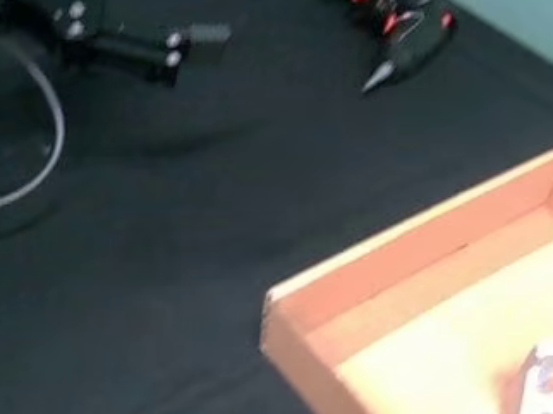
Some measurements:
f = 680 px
point column 212, row 167 depth (from camera) (centimetres)	39.3
point column 406, row 112 distance from point column 69, row 234 (centimetres)	23.2
depth difference (point column 406, row 112 farther than point column 315, row 243) (centimetres)	9.5
Euclidean point column 198, row 184–point column 315, row 243 (centimetres)	7.5
closer one (point column 342, row 275, point column 198, row 184)	point column 342, row 275
distance from point column 303, row 347 to point column 342, row 275 (centimetres)	4.4
